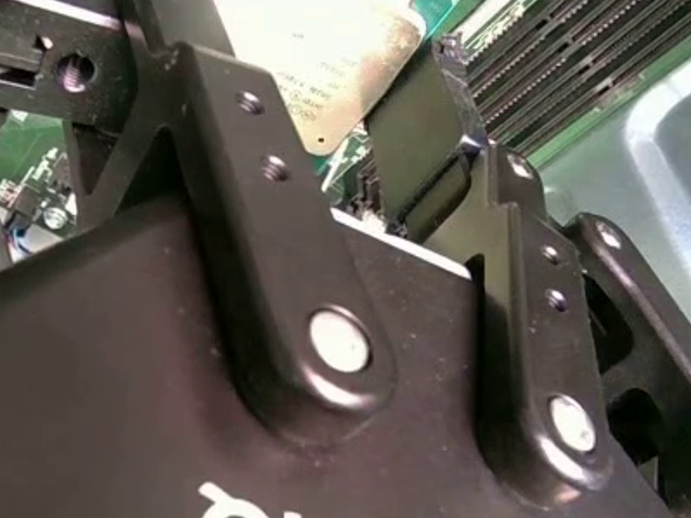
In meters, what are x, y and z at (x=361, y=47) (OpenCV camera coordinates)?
(0.003, -0.042, 0.141)

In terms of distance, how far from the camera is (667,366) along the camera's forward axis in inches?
4.56

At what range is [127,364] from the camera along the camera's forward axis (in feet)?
0.215

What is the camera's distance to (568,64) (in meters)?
0.204

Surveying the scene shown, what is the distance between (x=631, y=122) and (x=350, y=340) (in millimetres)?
172

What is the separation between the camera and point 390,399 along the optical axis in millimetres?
74

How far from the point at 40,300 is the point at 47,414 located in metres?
0.013

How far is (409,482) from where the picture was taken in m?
0.074

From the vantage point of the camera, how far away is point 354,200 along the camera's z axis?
8.74 inches

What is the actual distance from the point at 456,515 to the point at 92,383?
0.041 meters

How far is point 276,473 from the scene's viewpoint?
0.216 feet

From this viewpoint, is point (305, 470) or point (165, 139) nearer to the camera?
point (305, 470)

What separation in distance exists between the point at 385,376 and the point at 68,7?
3.18 inches

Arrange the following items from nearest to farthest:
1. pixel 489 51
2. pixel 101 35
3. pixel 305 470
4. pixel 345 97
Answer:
pixel 305 470, pixel 101 35, pixel 345 97, pixel 489 51

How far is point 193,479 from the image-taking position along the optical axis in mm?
61

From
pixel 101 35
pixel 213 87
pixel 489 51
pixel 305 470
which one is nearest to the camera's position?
pixel 305 470

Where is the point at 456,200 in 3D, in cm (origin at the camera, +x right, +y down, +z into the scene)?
(2.1, -1.1, 13.8)

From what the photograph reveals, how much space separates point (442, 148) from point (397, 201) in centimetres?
1.5

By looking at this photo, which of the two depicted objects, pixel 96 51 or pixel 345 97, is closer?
pixel 96 51

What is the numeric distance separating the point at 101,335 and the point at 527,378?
0.167ft

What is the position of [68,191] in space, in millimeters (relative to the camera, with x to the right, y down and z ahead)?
(-93, -23, 228)

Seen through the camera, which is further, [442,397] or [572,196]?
[572,196]

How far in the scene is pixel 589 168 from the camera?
0.712ft
